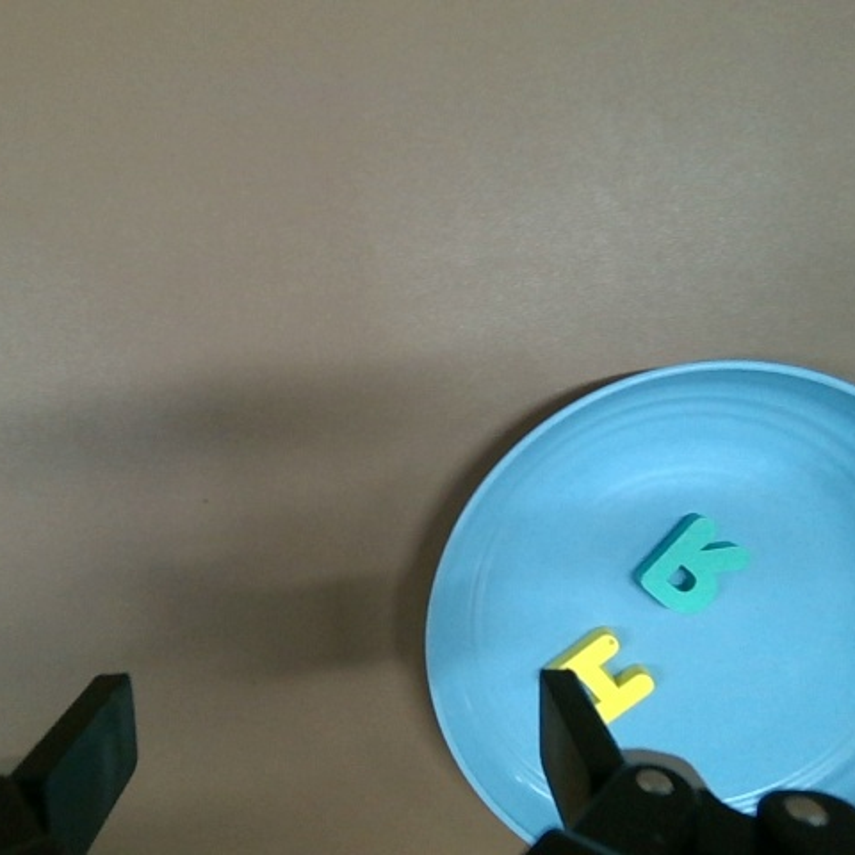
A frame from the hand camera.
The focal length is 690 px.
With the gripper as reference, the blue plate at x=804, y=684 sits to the right.
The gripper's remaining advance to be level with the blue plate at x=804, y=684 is 8.6 centimeters.
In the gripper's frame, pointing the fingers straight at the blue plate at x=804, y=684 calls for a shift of 16.9 centimeters to the right and 4.6 centimeters down.
